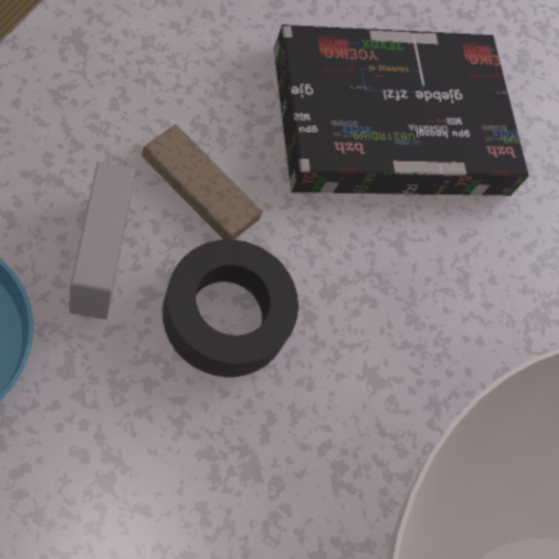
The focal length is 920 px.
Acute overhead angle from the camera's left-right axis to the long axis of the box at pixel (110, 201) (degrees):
85 deg
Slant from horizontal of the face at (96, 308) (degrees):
90 deg
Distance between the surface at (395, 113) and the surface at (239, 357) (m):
0.148 m
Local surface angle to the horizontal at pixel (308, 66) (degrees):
0 deg
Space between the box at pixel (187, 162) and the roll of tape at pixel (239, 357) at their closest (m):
0.006 m
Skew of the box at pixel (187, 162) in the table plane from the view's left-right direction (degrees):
45 deg
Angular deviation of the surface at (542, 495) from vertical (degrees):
37 deg
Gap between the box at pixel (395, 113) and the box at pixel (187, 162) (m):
0.022 m
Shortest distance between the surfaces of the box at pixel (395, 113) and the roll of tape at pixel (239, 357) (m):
0.043 m
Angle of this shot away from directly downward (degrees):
27 deg
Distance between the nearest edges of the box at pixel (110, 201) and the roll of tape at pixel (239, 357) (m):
0.023 m
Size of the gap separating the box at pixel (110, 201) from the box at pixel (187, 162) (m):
0.021 m
